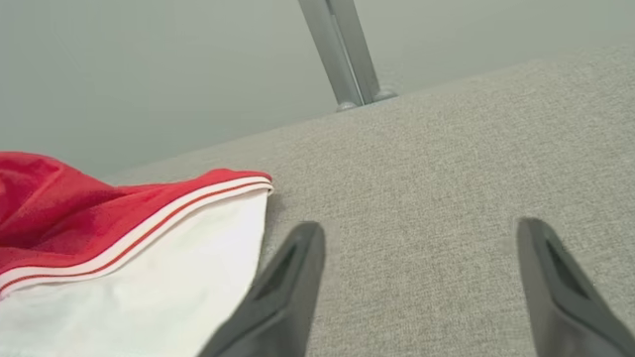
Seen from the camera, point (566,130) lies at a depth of 28.5 centimeters.
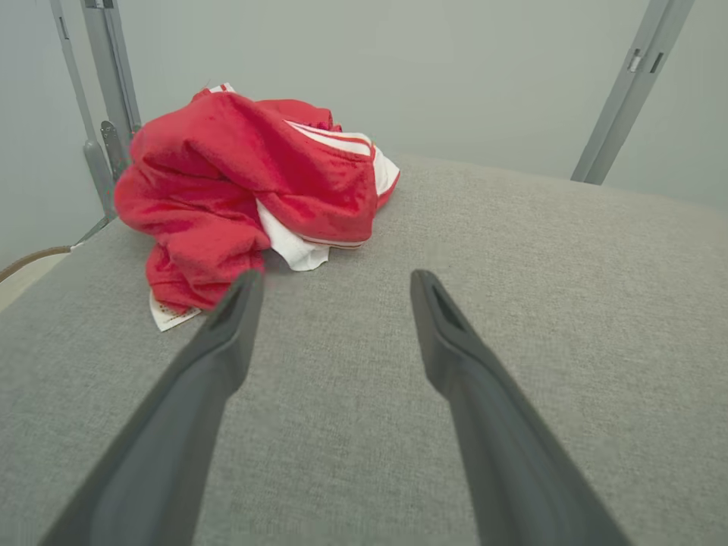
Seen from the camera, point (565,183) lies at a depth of 46.9 centimeters.
